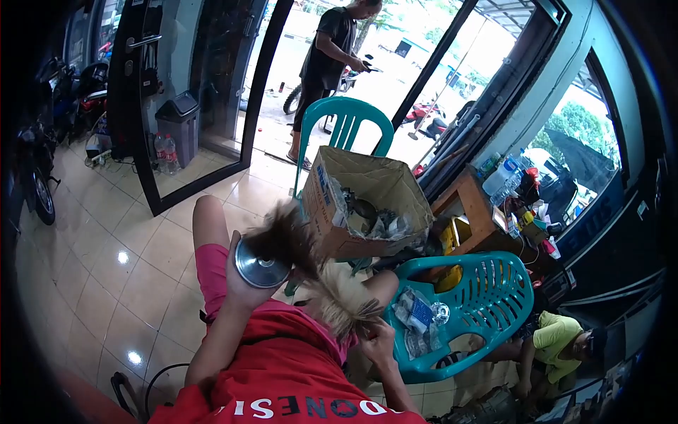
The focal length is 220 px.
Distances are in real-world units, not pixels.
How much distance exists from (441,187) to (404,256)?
596mm

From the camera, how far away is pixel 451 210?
159.5 cm

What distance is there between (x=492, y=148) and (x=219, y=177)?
1895mm

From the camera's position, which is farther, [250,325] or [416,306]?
[416,306]

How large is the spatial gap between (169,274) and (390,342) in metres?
1.14

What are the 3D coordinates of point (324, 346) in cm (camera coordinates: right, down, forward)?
(-4.4, 31.5, 42.1)

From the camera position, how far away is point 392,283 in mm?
757

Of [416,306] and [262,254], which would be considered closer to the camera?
[262,254]

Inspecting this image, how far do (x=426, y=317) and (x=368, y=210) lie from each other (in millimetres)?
595

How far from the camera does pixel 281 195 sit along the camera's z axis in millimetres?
1403

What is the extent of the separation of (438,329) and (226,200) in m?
1.51

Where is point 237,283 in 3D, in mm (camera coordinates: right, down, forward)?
(-188, 133, 337)

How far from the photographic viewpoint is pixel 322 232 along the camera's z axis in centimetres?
68.9

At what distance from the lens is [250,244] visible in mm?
345

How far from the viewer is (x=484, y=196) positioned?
1.00m

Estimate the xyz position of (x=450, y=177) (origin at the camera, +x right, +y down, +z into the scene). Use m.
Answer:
(0.791, -0.230, 1.453)

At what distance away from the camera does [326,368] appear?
12.37 inches

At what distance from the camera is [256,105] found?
1157 millimetres

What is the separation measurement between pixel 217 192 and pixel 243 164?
0.967 ft

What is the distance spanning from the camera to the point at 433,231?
59.72 inches
